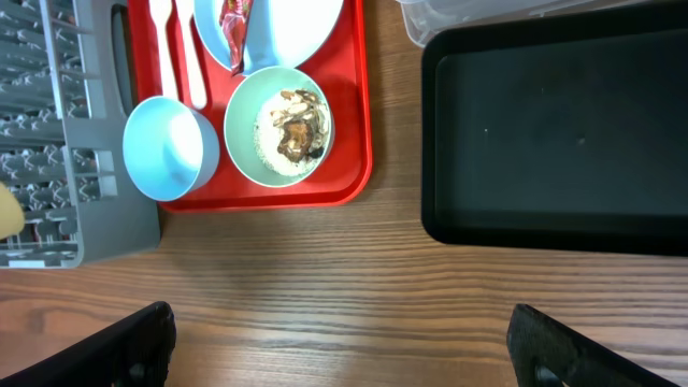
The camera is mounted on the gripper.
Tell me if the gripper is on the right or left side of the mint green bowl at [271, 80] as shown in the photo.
right

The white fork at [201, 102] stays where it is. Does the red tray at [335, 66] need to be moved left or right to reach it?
left

